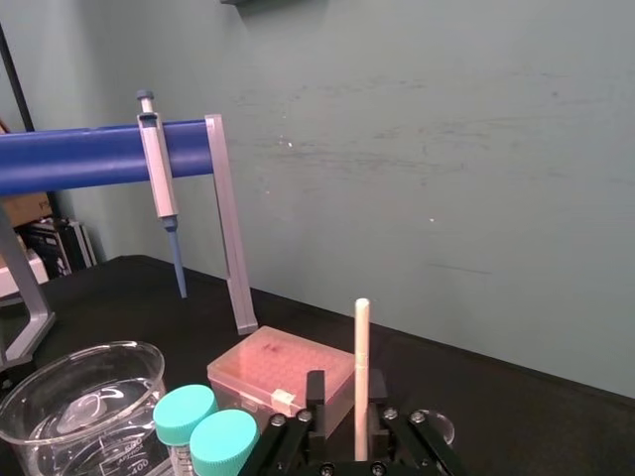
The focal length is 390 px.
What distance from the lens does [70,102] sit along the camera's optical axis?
1.345m

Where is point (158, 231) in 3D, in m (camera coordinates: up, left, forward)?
(0.042, 0.537, 1.282)

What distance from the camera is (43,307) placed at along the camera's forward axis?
54.9 centimetres

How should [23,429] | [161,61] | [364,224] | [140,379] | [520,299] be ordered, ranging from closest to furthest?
[23,429], [140,379], [520,299], [364,224], [161,61]

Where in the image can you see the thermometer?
(362, 358)

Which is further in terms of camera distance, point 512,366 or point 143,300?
point 143,300

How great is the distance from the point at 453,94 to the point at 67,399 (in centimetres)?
62.7

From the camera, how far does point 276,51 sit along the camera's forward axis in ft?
2.583

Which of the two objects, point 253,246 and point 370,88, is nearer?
point 370,88

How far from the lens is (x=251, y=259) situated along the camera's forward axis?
3.420 feet

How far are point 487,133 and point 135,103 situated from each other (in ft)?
3.224

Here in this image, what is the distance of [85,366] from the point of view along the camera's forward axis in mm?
281

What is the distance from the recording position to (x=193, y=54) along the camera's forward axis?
3.035ft

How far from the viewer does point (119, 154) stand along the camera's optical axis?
45.5 centimetres

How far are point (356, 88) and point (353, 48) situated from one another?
6.8 centimetres

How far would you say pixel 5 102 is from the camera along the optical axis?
1.707 metres

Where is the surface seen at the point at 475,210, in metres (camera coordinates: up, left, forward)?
(0.057, -0.261, 0.659)

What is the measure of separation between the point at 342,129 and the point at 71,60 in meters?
1.048
